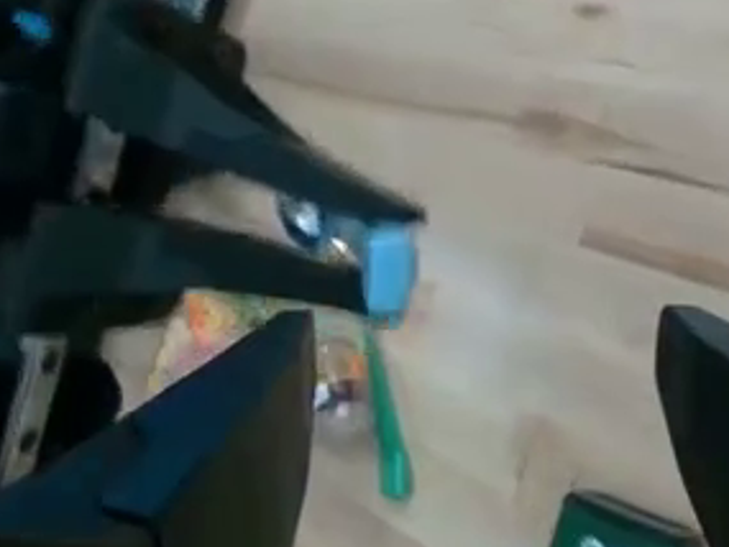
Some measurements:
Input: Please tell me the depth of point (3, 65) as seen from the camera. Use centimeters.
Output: Looks like 18.9 centimeters.
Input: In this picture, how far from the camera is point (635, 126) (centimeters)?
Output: The depth is 41.3 centimeters.
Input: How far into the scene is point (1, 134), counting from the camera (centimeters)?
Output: Around 18.6 centimeters.
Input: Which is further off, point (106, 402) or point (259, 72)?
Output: Point (259, 72) is further away.
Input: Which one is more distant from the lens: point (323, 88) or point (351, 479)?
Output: Point (323, 88) is farther.
